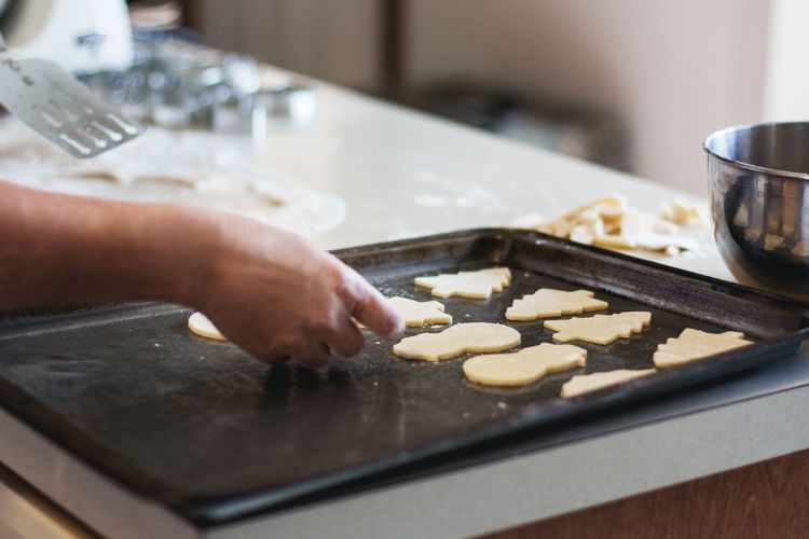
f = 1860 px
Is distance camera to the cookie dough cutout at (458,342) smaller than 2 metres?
yes
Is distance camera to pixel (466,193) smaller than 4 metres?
yes
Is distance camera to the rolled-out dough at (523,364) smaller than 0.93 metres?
no
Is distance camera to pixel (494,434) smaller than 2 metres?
yes
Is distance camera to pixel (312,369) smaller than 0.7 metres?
no
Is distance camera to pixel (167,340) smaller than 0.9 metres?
no
